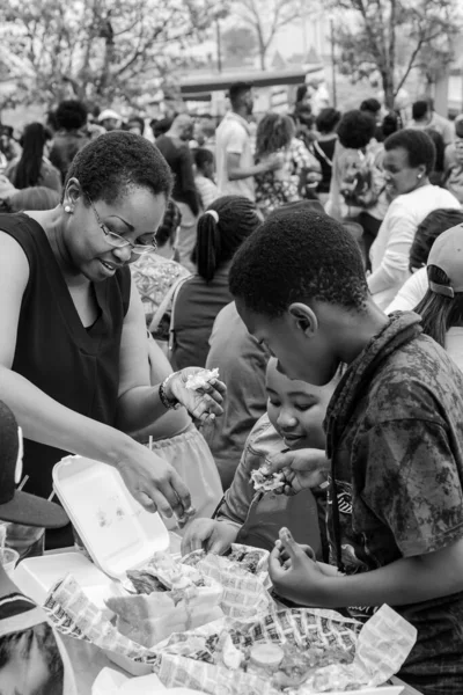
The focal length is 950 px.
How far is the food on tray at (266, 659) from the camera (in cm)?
191.1
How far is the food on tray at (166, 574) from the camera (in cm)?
222.7
